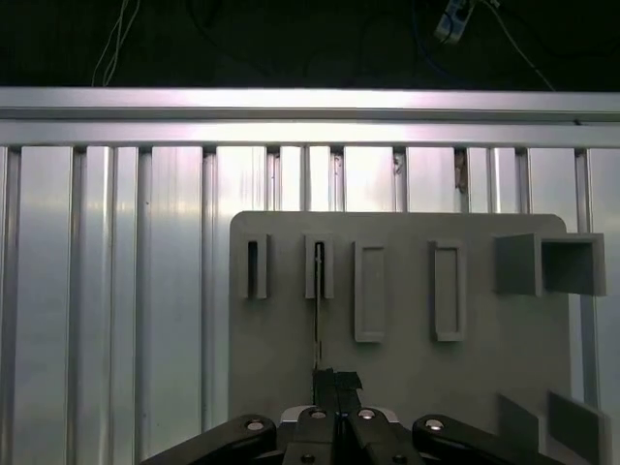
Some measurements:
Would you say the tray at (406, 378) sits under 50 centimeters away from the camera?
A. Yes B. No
A

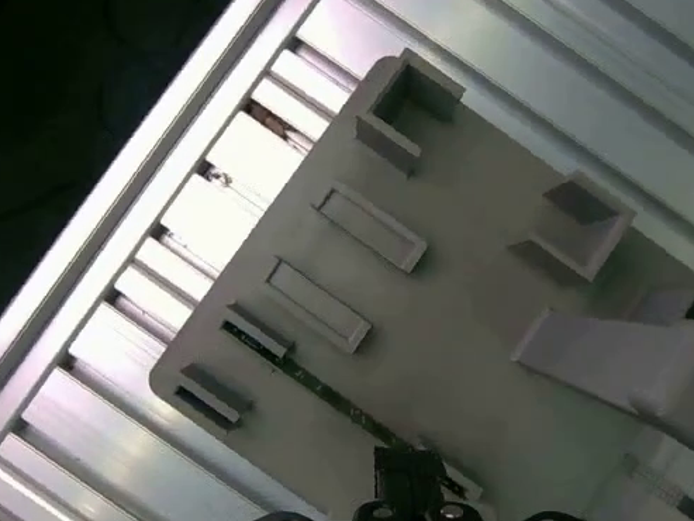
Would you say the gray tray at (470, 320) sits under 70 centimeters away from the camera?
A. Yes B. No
A

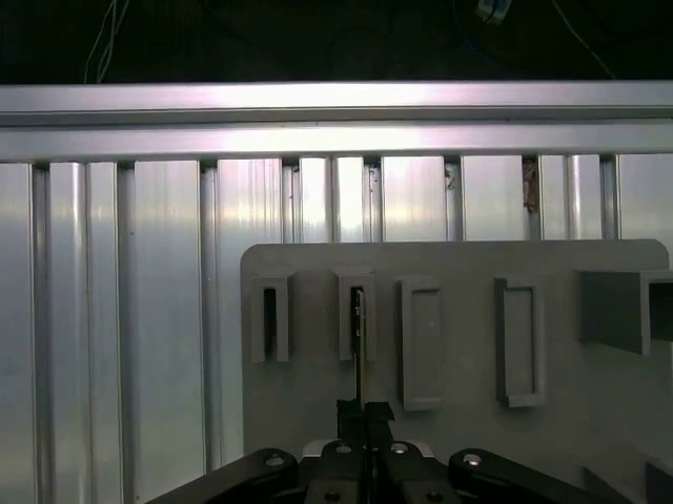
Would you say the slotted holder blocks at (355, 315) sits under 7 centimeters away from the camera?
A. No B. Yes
A

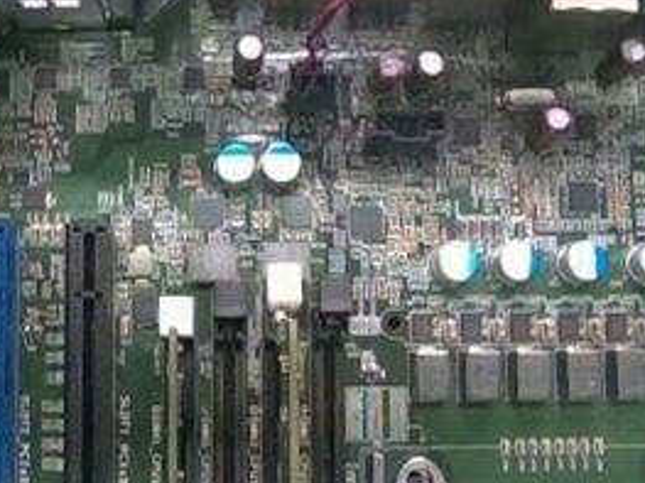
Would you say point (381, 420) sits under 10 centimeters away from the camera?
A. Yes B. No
B

